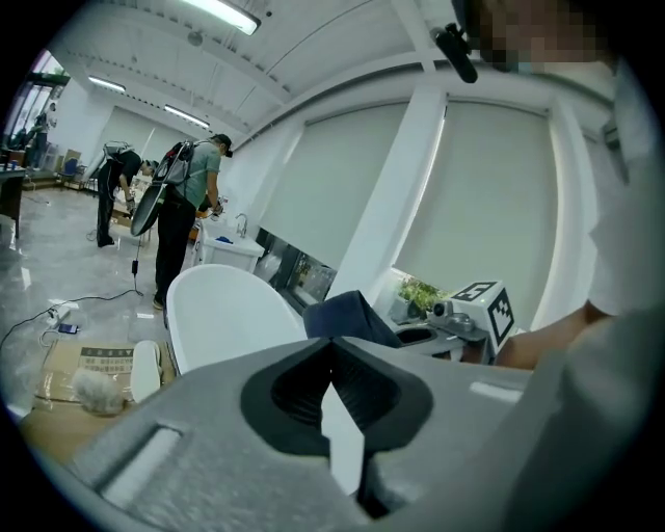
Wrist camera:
Work out whether pixel x=300, y=293 or pixel x=310, y=245 is the more distant one.
A) pixel x=300, y=293
B) pixel x=310, y=245
A)
Compared with pixel x=395, y=296, is pixel x=214, y=227 farther from the camera?
A) Yes
B) No
A)
What's the distance from my viewpoint to pixel x=337, y=137?
A) 1.4 m
B) 2.3 m
A)
Find out if pixel x=292, y=216 is farther than 3.1 m from the camera
A) No
B) Yes
A)
What distance separates pixel x=301, y=304 from the camera?
A) 1.5 m
B) 0.7 m
A)
Distance between pixel x=301, y=304 and pixel x=292, y=216 please
A) 0.6 m
B) 0.9 m
C) 1.4 m
B)
